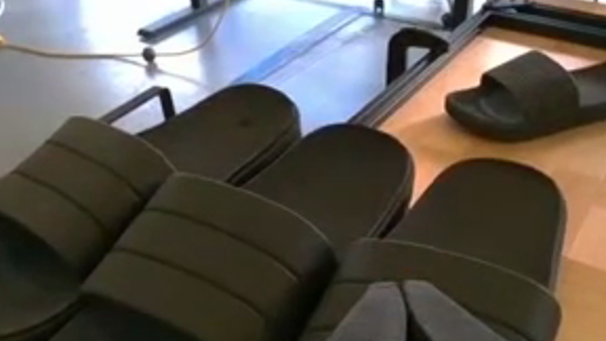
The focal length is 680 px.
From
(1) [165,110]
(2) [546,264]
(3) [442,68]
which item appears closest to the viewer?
(2) [546,264]

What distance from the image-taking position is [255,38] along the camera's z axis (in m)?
3.056

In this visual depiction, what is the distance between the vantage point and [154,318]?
275 mm

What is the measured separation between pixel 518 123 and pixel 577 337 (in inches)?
16.61

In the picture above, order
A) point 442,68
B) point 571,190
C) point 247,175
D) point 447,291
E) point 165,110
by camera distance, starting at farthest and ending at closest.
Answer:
point 442,68, point 571,190, point 165,110, point 247,175, point 447,291

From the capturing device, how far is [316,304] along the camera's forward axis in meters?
0.286

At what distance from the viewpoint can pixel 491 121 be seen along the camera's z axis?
70.6 cm

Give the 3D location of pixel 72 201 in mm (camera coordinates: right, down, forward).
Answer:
(-105, 14, 317)

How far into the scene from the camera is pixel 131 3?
3450 millimetres

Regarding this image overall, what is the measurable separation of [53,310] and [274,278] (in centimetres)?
10.2

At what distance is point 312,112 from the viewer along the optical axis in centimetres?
248.5

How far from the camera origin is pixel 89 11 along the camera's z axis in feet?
11.020

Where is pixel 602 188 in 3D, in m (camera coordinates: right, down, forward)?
(0.288, 0.017, 0.636)

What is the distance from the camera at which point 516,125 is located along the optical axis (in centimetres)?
70.1

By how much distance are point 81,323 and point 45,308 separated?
0.017 meters

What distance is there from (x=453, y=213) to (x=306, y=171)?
100mm

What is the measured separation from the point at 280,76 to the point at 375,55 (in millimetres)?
428

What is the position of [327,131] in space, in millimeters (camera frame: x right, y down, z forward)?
(15, -23, 415)

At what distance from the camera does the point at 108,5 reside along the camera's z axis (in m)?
3.431

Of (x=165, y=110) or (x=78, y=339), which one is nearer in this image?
(x=78, y=339)

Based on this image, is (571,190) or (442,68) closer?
(571,190)

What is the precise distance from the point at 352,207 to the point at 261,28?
287.2 centimetres

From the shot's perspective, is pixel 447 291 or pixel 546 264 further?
pixel 546 264
